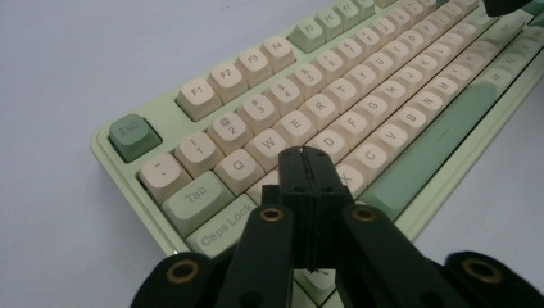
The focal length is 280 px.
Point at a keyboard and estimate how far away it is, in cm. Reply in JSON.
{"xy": [390, 82], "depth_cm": 16.6}
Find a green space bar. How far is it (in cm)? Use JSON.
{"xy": [397, 185], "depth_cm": 13.1}
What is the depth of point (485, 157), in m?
0.17
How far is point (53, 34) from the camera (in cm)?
22.4
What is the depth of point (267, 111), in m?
0.14
